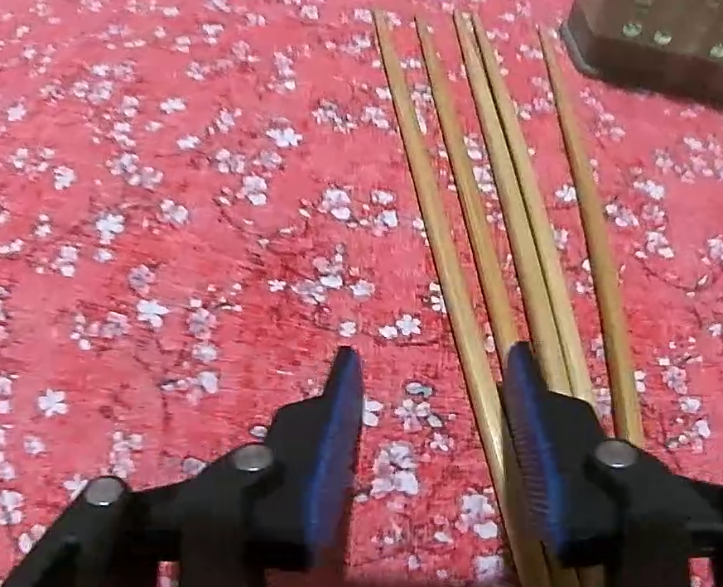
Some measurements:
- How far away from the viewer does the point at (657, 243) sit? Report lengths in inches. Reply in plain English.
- Measured from the camera, the point at (657, 243) is 6.4 in away.
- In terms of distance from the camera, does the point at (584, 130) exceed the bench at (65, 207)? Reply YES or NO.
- YES
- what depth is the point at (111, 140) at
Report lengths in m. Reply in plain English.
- The point at (111, 140) is at a depth of 0.186 m.
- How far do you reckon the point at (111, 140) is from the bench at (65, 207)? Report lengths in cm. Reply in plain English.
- A string stretched from the point at (111, 140) to the bench at (65, 207) would measure 3.6 cm.
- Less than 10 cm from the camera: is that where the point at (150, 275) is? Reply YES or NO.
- NO
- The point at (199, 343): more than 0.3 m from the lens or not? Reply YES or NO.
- NO
